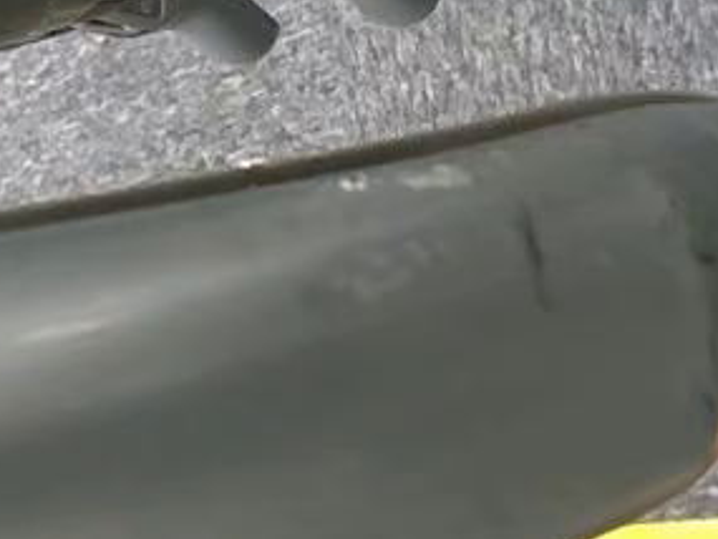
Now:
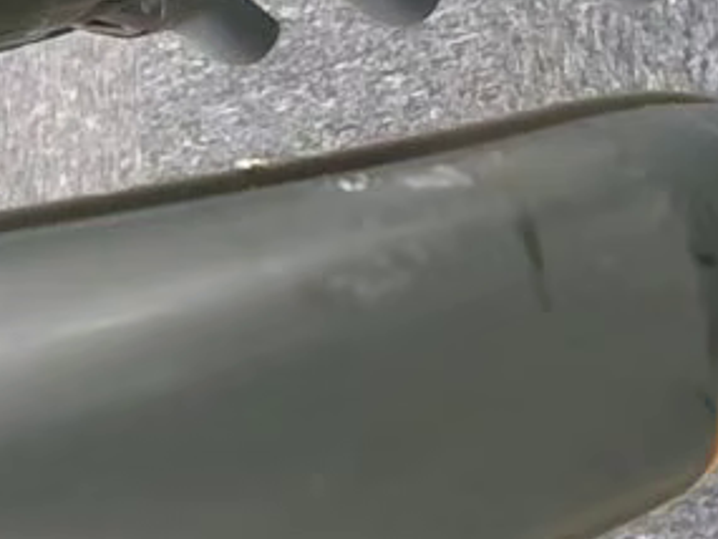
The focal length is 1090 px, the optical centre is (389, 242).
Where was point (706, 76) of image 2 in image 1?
[530, 51]
